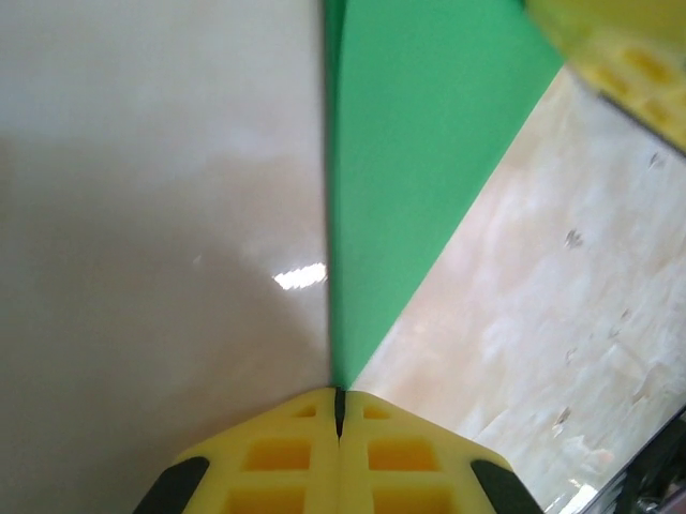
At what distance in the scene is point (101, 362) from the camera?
0.062 meters

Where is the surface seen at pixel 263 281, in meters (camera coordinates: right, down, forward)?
(-0.013, 0.004, 0.074)

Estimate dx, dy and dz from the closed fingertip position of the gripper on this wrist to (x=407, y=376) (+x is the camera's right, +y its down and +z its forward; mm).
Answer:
(17, -5, 13)

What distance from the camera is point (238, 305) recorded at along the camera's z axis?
2.85 inches

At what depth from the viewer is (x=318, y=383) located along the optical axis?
9.0 cm

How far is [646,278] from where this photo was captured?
188mm

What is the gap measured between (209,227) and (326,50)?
0.110 feet

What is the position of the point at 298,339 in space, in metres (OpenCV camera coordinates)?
(-0.007, 0.016, 0.083)

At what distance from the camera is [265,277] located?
0.242 feet

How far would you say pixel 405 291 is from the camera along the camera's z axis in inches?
3.76

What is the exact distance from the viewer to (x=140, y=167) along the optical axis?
5.7 centimetres

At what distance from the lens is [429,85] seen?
8.0 centimetres

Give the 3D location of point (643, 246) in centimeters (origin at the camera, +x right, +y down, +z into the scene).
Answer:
(12.7, -0.6, 17.2)

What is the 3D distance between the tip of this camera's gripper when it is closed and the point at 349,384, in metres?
0.007

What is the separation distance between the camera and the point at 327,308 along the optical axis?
84 mm

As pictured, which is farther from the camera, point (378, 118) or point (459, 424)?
point (459, 424)

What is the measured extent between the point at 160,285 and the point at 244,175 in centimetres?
2.1

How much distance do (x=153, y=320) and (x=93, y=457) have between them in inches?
0.97

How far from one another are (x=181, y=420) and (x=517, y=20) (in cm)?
10.3

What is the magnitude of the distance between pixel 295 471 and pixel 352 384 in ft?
0.119

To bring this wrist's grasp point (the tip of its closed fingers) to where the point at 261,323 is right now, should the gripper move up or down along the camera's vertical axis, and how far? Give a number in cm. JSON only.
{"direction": "up", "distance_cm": 2.3}

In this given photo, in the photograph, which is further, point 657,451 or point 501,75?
point 657,451

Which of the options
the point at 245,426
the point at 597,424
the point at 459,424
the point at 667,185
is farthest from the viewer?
the point at 597,424

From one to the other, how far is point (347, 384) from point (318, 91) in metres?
0.061

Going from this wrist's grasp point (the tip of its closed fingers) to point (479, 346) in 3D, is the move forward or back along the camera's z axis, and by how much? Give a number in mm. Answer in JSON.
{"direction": "forward", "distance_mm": 29}

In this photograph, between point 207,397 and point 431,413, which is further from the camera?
point 431,413

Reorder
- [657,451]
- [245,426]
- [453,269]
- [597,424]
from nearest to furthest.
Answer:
[245,426]
[453,269]
[597,424]
[657,451]
